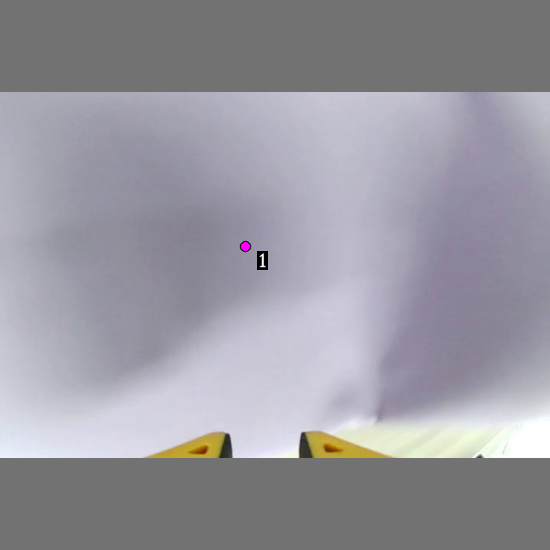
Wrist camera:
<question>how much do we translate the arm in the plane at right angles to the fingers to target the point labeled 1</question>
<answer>left: 0.6 cm, then up: 4.5 cm</answer>
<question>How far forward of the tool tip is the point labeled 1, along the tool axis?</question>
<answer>5.8 cm</answer>
